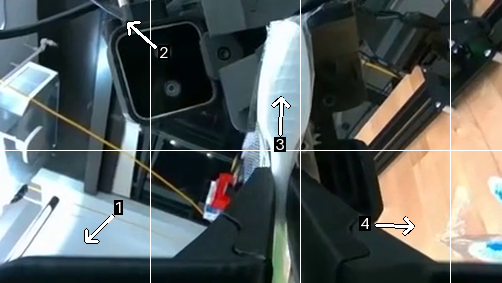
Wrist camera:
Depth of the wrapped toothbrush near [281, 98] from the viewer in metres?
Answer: 0.10 m
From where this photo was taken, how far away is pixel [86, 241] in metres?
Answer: 4.63 m
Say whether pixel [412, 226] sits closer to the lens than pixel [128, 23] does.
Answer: no
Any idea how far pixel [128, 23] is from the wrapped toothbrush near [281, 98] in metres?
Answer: 0.11 m
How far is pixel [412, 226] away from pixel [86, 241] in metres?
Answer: 4.77 m
